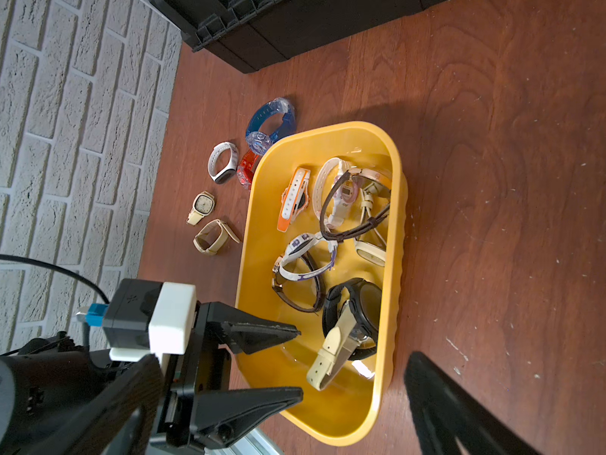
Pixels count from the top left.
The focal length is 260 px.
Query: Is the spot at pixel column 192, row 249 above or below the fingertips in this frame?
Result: The spot at pixel column 192, row 249 appears above the fingertips in the frame.
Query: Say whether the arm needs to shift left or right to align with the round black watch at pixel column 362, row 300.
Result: In this image, the round black watch at pixel column 362, row 300 sits on the gripper's right.
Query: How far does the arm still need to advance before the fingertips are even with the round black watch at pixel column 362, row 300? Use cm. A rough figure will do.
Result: Looking down the gripper's axis, the fingertips are behind the round black watch at pixel column 362, row 300 by 11 centimetres.
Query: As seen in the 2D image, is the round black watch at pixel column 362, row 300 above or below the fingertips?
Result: In the 2D image, the round black watch at pixel column 362, row 300 is above the fingertips.
